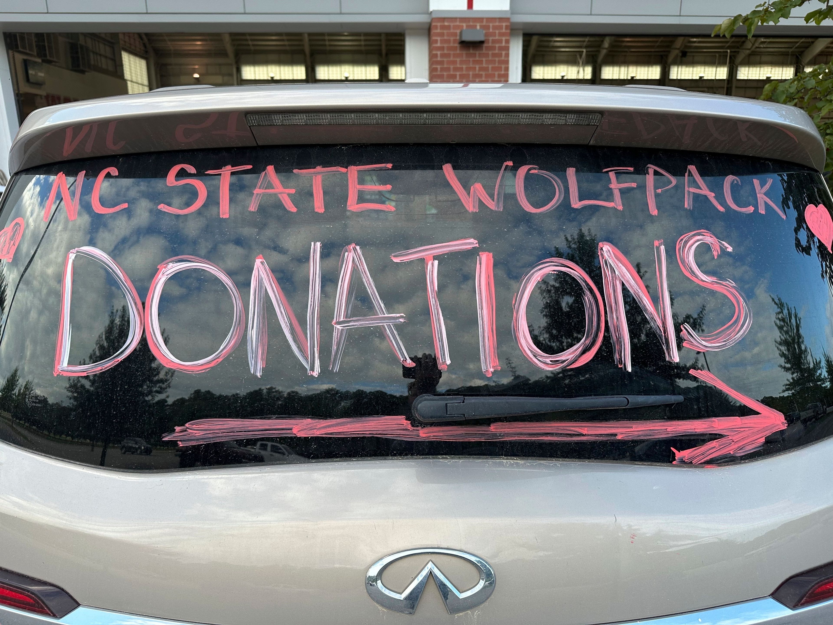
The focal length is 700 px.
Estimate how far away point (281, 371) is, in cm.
99.8
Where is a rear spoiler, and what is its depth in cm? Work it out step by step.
Pixel: (417, 118)
Endpoints: (21, 130), (808, 118)
Size in pixels = √((808 − 21)² + (130 − 118)²) = 787 px
True size ≈ 117.1 cm
Distance = focal length × true size ÷ size in pixels = 700 × 117.1 ÷ 787 = 104.2 cm
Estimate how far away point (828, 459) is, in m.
1.01
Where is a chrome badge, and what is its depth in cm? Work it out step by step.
Pixel: (421, 580)
Endpoints: (365, 585), (493, 582)
Size in pixels = √((493 − 365)² + (585 − 582)²) = 128 px
True size ≈ 16.4 cm
Distance = focal length × true size ÷ size in pixels = 700 × 16.4 ÷ 128 = 89.7 cm
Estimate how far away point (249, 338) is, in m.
1.00
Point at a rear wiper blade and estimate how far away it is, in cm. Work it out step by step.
Pixel: (525, 405)
Endpoints: (412, 407), (682, 400)
Size in pixels = √((682 − 412)² + (407 − 400)²) = 270 px
True size ≈ 37.5 cm
Distance = focal length × true size ÷ size in pixels = 700 × 37.5 ÷ 270 = 97.2 cm
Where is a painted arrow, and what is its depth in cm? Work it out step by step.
Pixel: (554, 432)
Endpoints: (166, 436), (783, 427)
Size in pixels = √((783 − 166)² + (436 − 427)²) = 617 px
True size ≈ 87.1 cm
Distance = focal length × true size ÷ size in pixels = 700 × 87.1 ÷ 617 = 98.8 cm
